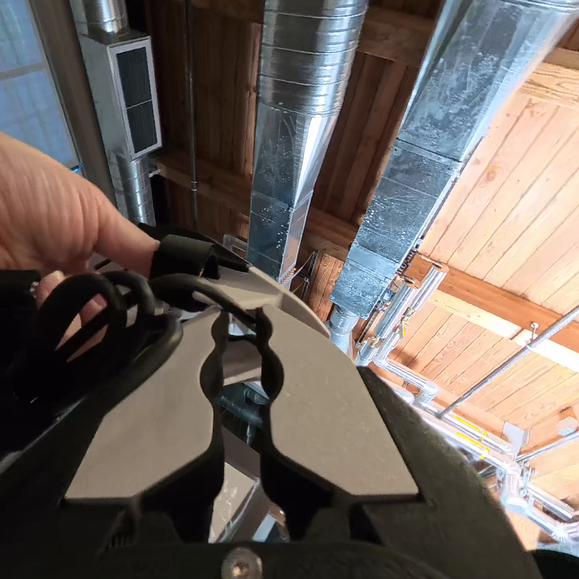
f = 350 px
* **depth of point column 535, row 529:** 264 centimetres
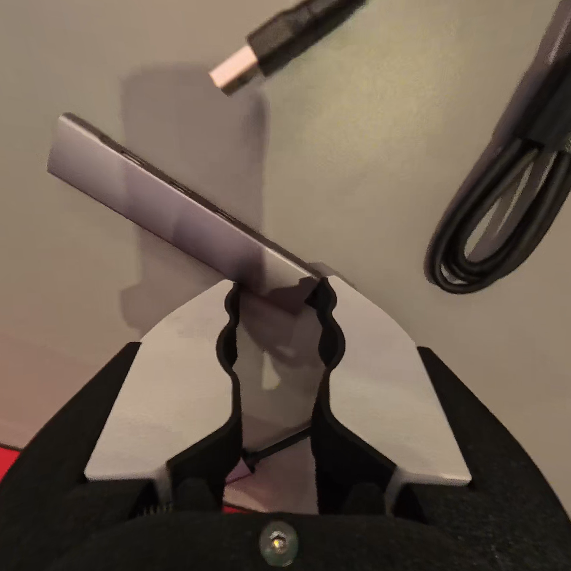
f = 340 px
* **depth of point column 380, row 239:** 14 centimetres
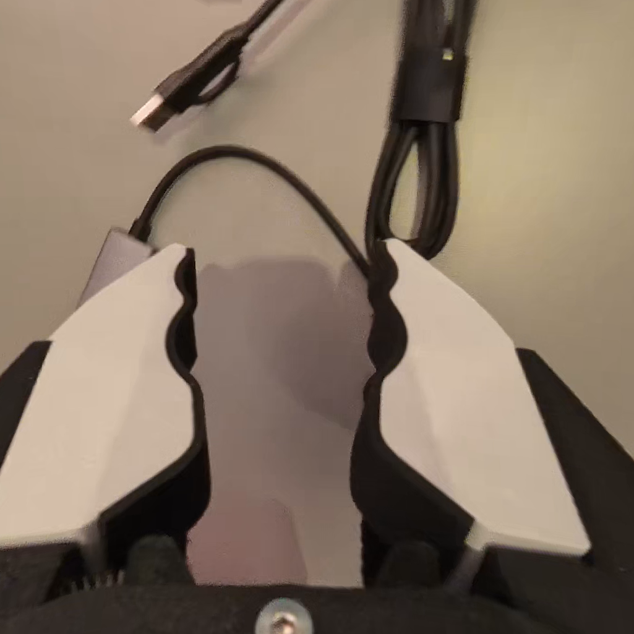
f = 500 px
* **depth of point column 305, row 458:** 22 centimetres
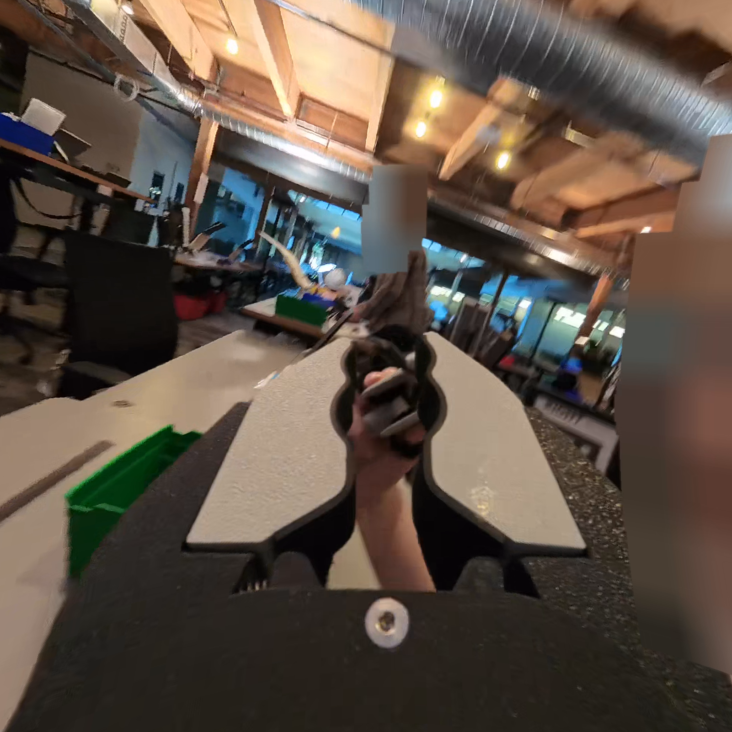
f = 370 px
* **depth of point column 455, row 13:** 191 centimetres
